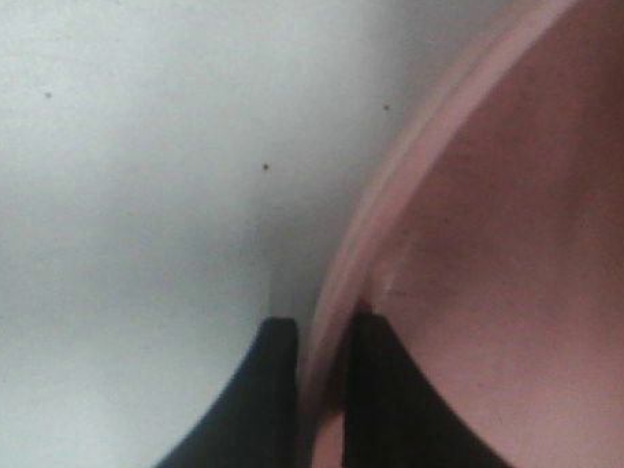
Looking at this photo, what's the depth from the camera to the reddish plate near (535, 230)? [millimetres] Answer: ~115 mm
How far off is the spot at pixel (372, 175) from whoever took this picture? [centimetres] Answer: ~11.5 cm
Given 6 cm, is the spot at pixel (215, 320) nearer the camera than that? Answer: nope
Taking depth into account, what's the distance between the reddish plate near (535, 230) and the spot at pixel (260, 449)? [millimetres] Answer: ~62 mm
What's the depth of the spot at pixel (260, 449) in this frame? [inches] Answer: ~3.1 in
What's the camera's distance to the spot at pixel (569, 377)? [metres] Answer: ~0.128 m
